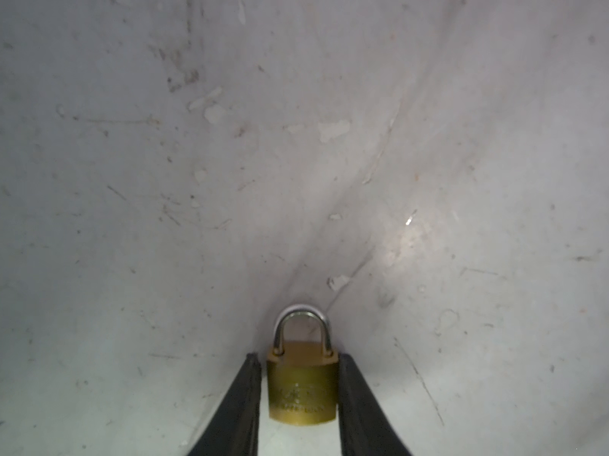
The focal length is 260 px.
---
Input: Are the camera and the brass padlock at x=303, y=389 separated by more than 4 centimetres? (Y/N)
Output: Y
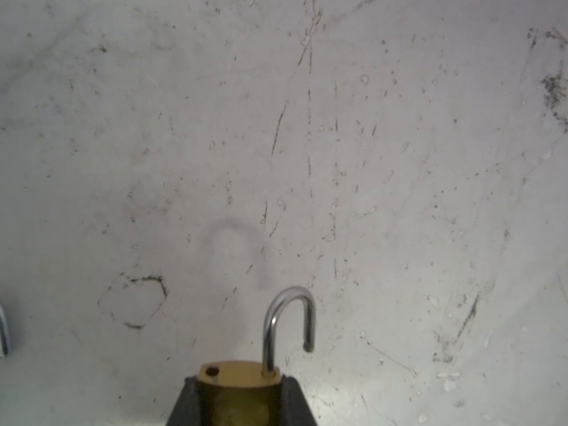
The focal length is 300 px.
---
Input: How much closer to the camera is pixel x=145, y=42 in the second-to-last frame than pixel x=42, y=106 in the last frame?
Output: 3.0 centimetres
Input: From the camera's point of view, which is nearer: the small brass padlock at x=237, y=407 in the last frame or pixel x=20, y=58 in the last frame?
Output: the small brass padlock at x=237, y=407 in the last frame
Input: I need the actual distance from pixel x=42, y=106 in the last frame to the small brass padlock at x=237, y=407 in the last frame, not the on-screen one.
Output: ~11.7 centimetres
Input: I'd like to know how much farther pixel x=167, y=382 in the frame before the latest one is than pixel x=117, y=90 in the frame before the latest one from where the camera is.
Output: ~2.8 centimetres
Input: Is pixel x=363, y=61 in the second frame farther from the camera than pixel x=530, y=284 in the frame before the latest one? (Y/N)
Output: Y
